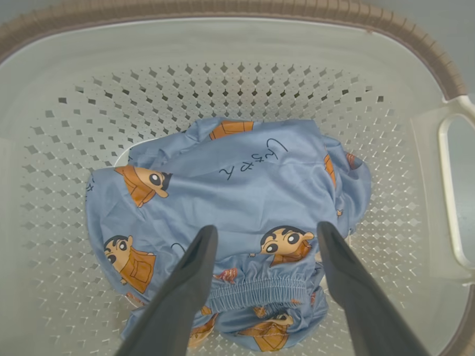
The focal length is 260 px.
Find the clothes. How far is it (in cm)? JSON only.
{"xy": [241, 189], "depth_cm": 18.1}
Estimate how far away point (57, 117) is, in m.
0.160
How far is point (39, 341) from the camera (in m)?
0.142
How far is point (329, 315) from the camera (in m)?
0.212
